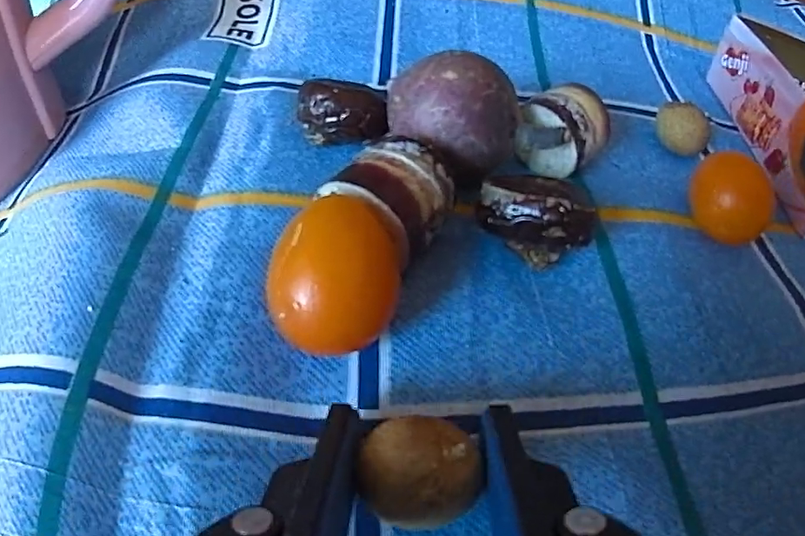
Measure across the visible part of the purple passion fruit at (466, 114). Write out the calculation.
True size ≈ 4.5 cm
Edges: (400, 72), (514, 145)
Size in the image = √((514 − 400)² + (145 − 72)²) = 135 px
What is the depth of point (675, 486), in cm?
11.9
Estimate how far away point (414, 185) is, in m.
0.147
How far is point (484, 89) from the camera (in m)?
0.161
